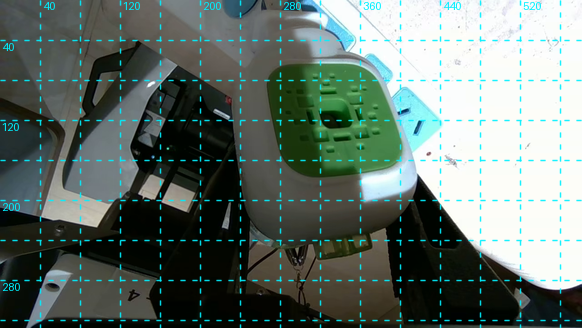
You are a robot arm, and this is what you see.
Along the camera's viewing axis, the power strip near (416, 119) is 6.6 inches out.
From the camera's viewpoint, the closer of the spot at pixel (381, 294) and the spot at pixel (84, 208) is the spot at pixel (84, 208).
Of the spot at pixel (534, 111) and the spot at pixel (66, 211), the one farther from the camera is the spot at pixel (66, 211).
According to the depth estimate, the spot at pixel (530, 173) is 7.8 inches from the camera.
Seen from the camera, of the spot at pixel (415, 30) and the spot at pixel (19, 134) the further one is the spot at pixel (19, 134).
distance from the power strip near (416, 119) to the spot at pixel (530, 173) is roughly 4.0 inches
